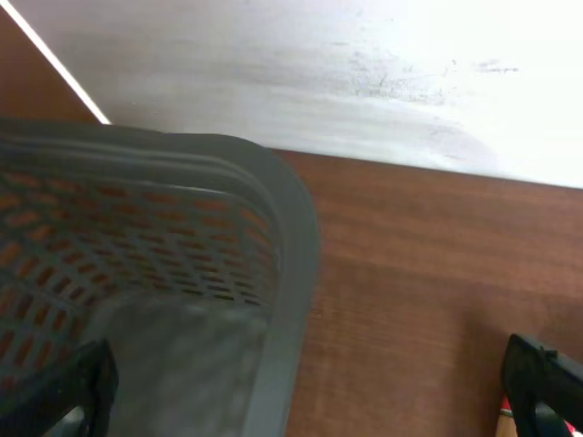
What advance is still needed to bring the fingertips level with the grey basket near 286,243?
9.6 cm

Which way, and how far, should the hand shift sideways to be centered on the grey basket near 286,243?
left: 1.2 cm

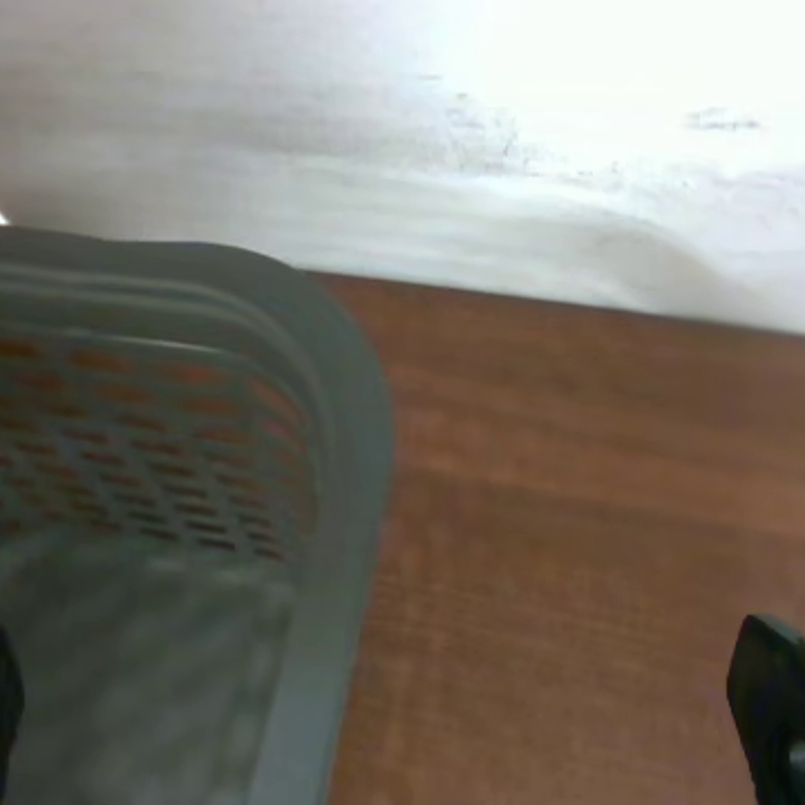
What advance is still needed to bring the fingertips level with the grey basket near 343,448?
9.6 cm

Which way, and how far, should the hand shift sideways to be centered on the grey basket near 343,448?
left: 0.9 cm

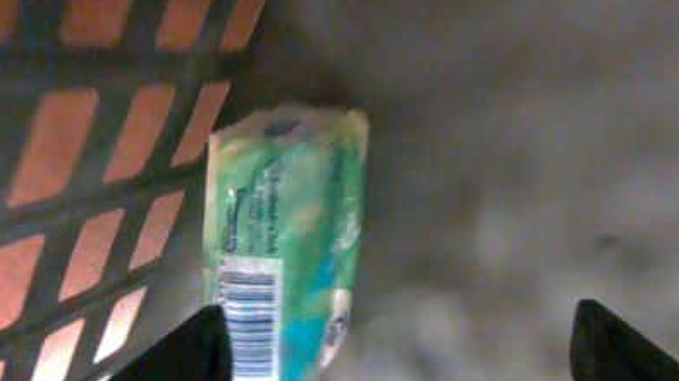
What advance is still needed to bring the fingertips level with the green packet near 282,222?
3.2 cm

Which way, and how far, should the hand shift sideways to be centered on the green packet near 282,222?
left: 2.6 cm

